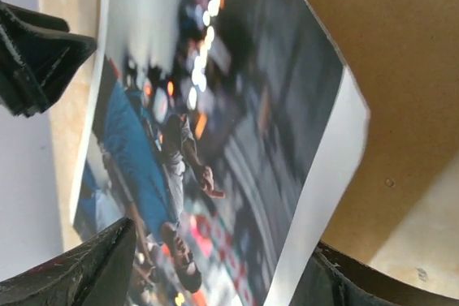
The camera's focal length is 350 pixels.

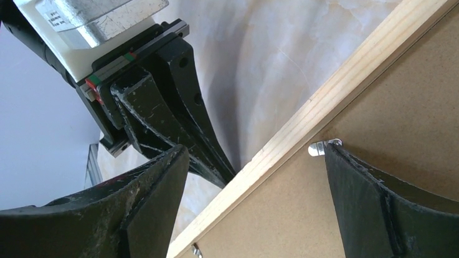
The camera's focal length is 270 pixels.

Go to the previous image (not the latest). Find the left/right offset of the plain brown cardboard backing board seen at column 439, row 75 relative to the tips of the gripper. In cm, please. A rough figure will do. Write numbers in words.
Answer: Nine centimetres to the right.
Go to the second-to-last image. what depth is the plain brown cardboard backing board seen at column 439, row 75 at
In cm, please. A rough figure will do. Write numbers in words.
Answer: Thirteen centimetres.
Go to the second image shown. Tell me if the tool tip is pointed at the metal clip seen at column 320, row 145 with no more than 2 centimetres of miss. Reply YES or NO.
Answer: NO.
